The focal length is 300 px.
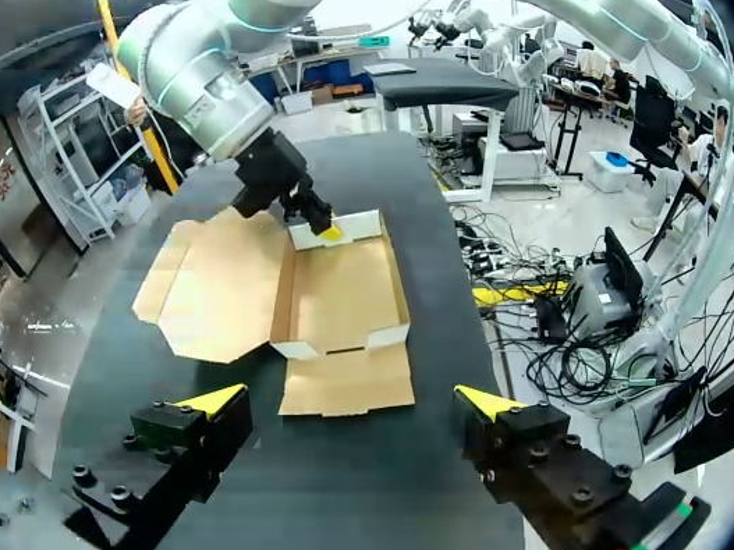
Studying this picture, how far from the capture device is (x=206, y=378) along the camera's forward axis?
313 millimetres

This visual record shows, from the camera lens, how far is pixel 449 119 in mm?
2174

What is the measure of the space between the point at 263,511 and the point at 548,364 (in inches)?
40.20

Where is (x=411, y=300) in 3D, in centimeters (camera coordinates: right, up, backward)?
(5.6, -3.1, -36.3)

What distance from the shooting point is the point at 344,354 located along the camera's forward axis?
31.8 cm

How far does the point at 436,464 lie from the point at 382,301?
202 millimetres

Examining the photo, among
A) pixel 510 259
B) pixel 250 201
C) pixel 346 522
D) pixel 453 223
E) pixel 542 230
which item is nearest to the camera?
pixel 346 522

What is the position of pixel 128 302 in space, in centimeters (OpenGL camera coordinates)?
(-44.9, -4.9, -42.2)

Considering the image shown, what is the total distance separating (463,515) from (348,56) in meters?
4.69

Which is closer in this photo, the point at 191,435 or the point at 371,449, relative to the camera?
the point at 191,435

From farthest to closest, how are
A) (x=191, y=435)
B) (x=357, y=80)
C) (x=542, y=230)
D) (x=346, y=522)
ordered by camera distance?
(x=357, y=80), (x=542, y=230), (x=346, y=522), (x=191, y=435)

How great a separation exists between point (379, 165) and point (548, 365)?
2.906ft

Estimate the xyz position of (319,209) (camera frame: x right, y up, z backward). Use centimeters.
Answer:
(-6.4, 9.0, -39.2)

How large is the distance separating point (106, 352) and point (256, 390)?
0.33 metres

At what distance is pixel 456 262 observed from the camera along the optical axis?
398mm

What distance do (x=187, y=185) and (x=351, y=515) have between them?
860 millimetres

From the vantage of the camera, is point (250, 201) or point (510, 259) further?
point (510, 259)

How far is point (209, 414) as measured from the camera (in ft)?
0.24

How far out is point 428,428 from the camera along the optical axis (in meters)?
0.26

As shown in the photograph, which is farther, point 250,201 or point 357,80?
point 357,80

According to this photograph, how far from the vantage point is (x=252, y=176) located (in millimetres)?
325

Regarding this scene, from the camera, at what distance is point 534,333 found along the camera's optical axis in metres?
0.98

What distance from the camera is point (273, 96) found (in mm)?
3716
